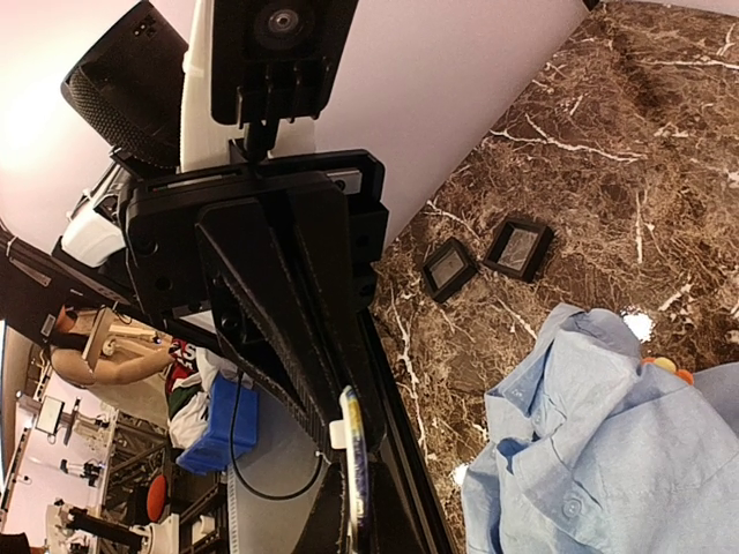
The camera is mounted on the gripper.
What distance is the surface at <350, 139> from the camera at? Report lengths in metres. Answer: about 0.605 m
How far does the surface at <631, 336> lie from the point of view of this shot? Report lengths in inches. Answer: about 10.1 in
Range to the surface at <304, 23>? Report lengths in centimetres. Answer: about 8.0 cm
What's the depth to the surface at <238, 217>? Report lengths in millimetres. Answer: about 112 mm
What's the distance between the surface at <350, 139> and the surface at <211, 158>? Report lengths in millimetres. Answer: about 510 mm
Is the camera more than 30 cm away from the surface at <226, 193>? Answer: no
